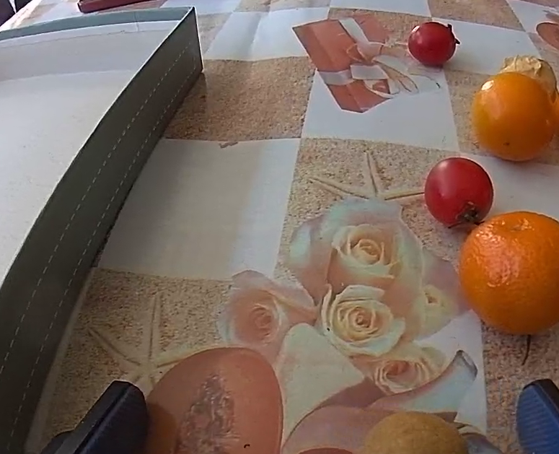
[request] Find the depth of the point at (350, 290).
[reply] Depth: 5.0 in.
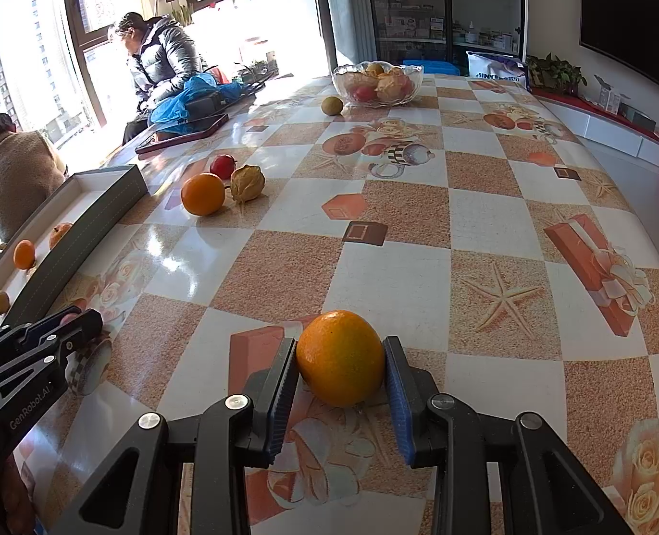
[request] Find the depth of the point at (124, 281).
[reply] Depth: 7.3 in.
